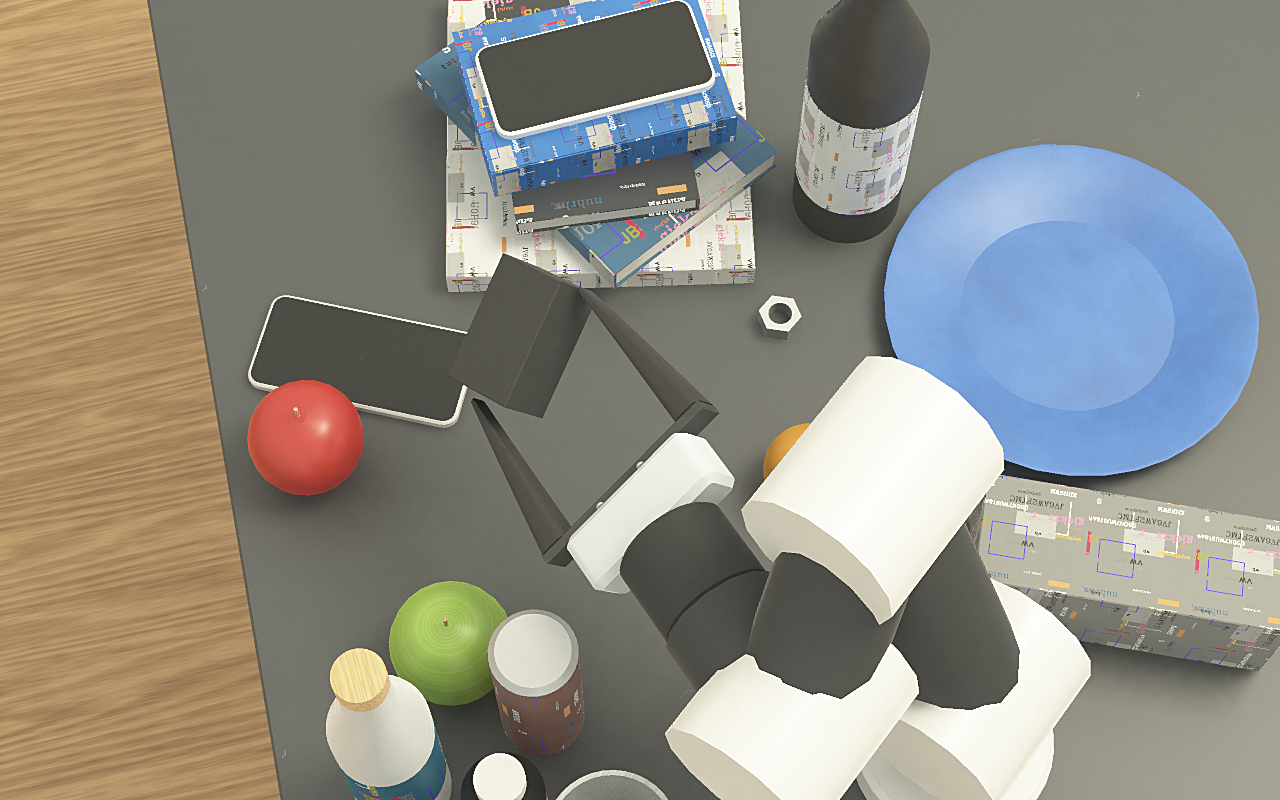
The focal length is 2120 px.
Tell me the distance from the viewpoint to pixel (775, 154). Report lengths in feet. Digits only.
5.0
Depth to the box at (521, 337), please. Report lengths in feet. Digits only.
4.1
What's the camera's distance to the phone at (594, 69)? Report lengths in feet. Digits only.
4.7
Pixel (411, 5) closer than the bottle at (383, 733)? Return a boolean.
False
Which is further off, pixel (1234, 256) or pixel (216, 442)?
pixel (216, 442)
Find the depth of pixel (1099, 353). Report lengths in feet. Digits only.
4.8
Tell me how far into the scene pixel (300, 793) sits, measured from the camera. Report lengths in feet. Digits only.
4.4
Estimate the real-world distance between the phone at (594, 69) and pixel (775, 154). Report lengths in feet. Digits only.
0.5
